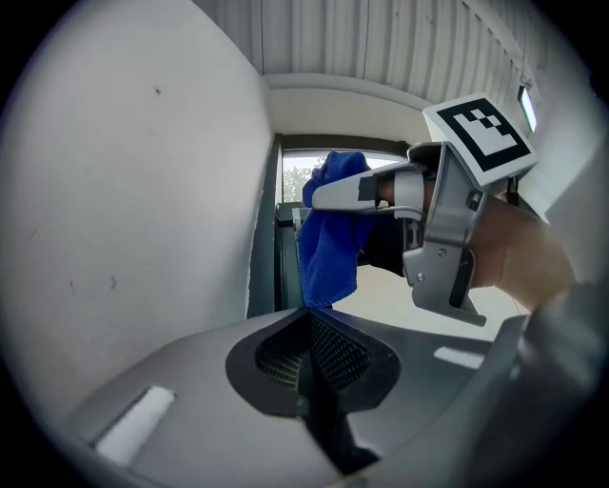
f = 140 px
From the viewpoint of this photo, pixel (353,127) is 31.2 inches away.
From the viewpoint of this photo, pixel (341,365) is 2.6 inches away.
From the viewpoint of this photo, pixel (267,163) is 16.1 inches away.
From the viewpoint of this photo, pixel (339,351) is 2.7 inches away.
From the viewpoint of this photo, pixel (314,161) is 32.9 inches away.
